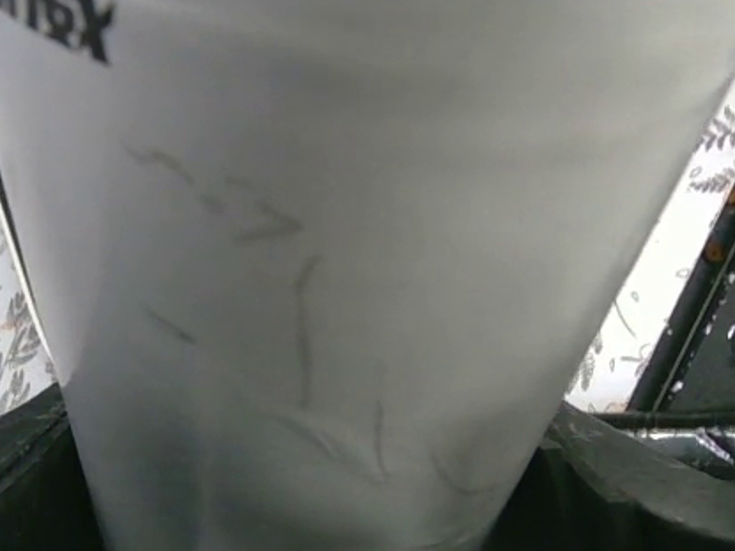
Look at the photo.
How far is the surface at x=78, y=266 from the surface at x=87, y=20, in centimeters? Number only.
2.4
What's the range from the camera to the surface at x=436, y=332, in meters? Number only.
0.063
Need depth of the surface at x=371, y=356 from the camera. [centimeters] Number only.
6.4
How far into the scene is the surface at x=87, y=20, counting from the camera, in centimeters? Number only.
4.9
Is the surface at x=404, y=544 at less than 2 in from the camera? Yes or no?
No
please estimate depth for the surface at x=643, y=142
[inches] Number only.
2.3
